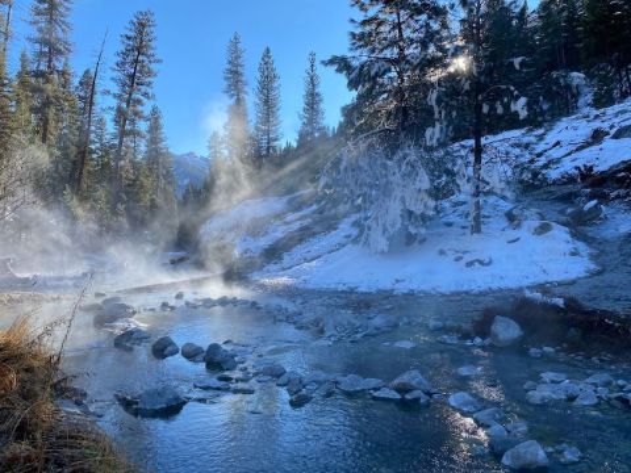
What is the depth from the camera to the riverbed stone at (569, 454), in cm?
732.8
